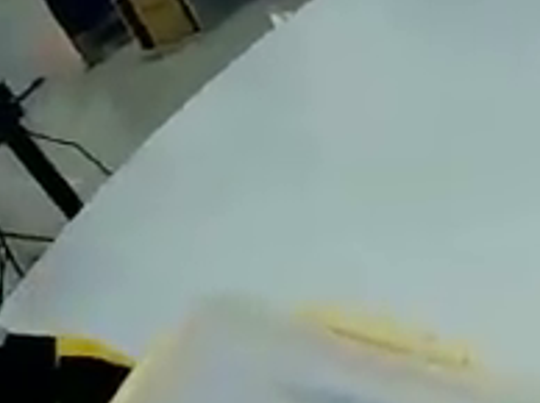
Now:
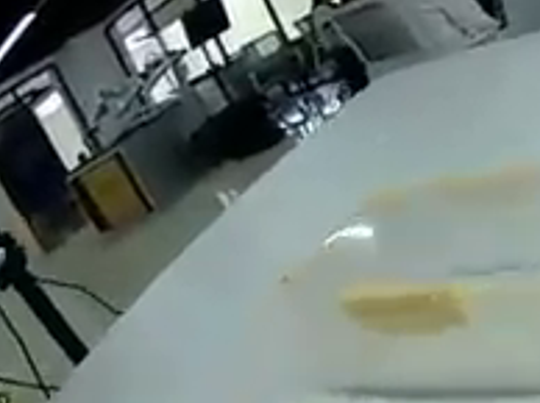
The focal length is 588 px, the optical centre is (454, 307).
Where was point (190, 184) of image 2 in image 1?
[241, 4]
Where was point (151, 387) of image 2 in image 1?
[106, 289]
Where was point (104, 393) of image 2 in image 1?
[67, 284]
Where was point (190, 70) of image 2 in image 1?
out of view
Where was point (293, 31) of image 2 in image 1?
out of view
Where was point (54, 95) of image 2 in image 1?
out of view
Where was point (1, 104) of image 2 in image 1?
out of view
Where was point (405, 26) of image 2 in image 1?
out of view
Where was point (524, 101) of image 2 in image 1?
out of view
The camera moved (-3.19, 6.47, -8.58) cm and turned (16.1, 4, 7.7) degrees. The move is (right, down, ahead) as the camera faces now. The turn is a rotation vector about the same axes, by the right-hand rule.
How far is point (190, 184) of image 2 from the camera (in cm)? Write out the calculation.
Same point in image 1: (241, 4)
Lens distortion: too large to triangulate
Depth ≈ 440.4 cm
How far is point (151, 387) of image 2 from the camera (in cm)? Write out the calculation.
Same point in image 1: (106, 289)
Lens distortion: too large to triangulate
Depth ≈ 45.2 cm
